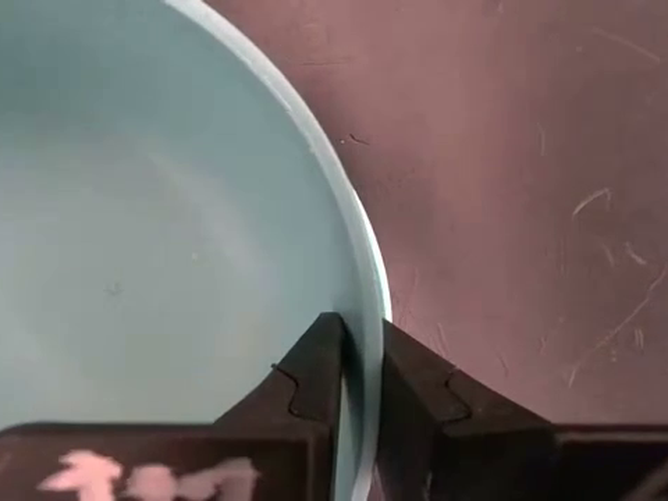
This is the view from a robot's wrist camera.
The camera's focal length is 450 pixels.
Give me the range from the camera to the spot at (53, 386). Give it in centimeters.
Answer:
That's 13.1 centimeters.
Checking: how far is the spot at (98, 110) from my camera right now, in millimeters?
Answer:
Its depth is about 121 millimeters.
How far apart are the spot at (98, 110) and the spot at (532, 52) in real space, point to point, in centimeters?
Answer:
I get 15.2 centimeters.
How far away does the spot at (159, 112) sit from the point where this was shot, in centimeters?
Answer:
Close to 12.0 centimeters.
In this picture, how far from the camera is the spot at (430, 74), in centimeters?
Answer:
Around 17.0 centimeters.
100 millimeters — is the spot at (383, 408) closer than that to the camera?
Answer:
yes
